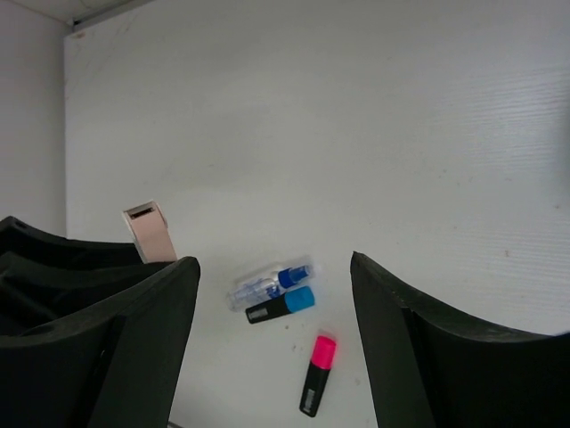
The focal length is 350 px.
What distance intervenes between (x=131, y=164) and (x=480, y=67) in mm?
534

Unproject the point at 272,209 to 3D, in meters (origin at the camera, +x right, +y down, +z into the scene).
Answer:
(-0.018, -0.010, 0.467)

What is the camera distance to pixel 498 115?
1.094 feet

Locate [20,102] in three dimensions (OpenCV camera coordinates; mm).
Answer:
(-513, -219, 670)

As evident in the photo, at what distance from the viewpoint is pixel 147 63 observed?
1.896ft

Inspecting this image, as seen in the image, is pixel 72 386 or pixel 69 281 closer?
pixel 72 386

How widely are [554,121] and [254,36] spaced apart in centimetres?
36.1

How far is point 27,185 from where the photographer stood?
0.689 metres

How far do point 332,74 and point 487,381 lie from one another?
0.414 m

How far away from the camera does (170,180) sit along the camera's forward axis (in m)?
0.561

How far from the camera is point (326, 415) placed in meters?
0.439

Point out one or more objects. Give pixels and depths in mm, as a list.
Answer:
- tube (269,282): 444 mm
- pink-capped highlighter (315,374): 428 mm
- blue-capped highlighter (280,305): 449 mm

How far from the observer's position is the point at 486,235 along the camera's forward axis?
34.3 cm

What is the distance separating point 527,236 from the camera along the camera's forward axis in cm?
32.6

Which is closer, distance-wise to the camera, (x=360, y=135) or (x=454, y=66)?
(x=454, y=66)

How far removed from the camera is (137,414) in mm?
88

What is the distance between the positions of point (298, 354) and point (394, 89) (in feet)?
1.119
